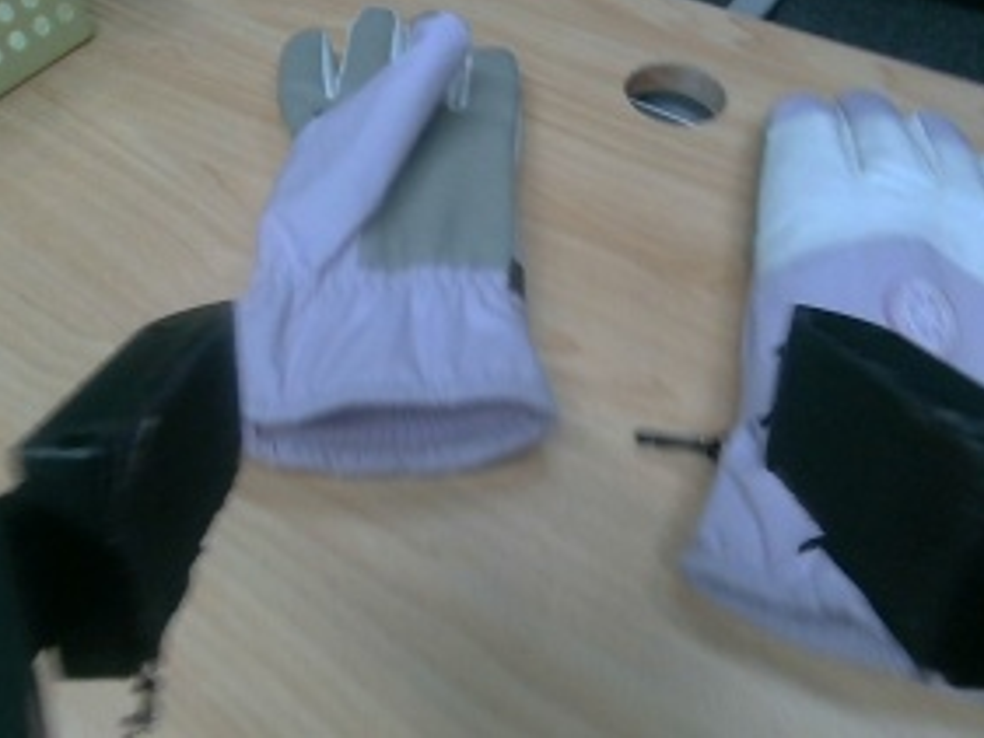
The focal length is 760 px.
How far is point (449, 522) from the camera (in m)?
0.247
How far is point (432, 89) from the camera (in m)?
0.303
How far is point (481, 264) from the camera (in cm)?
27.4
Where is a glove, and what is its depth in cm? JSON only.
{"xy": [390, 375], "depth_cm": 23.6}
